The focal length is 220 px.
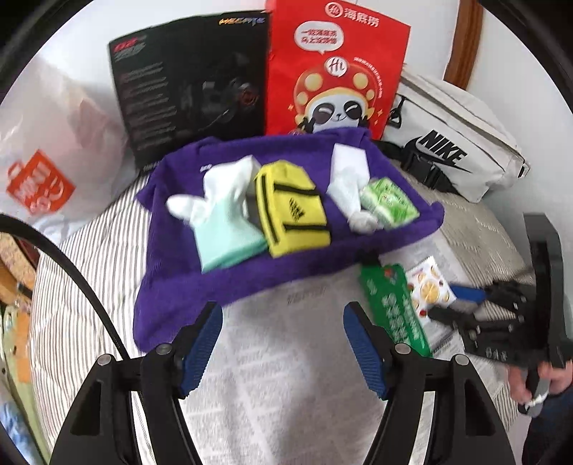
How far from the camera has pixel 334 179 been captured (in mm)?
265

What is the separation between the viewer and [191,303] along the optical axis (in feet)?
0.57

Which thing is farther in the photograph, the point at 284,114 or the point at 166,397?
the point at 284,114

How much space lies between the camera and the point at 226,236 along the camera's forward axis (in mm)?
198

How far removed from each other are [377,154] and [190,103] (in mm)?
293

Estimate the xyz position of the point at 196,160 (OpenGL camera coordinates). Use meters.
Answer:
(-0.122, 0.123, -0.275)

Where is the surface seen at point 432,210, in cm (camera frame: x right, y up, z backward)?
(19.5, 4.9, -23.5)

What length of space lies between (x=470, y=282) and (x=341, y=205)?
215 millimetres

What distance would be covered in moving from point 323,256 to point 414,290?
0.377ft

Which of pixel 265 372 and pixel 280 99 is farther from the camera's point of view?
pixel 280 99

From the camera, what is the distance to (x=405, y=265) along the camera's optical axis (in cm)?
23.1

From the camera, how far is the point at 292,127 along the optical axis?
1.008 feet

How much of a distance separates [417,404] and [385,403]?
5.82 inches

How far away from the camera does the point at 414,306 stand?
198 mm

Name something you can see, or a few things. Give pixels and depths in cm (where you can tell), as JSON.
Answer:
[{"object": "white Nike bag", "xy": [455, 150], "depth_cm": 28.0}, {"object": "red panda bag", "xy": [333, 79], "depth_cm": 25.1}, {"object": "white shopping bag", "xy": [47, 161]}, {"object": "green wipes pack", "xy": [390, 206], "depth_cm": 24.3}, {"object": "purple towel", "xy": [258, 283], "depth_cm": 19.3}, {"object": "black headset box", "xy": [193, 82], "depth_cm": 20.9}]

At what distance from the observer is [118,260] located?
211 millimetres

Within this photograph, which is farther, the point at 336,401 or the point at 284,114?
the point at 284,114

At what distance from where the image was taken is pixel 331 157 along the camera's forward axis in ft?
1.08
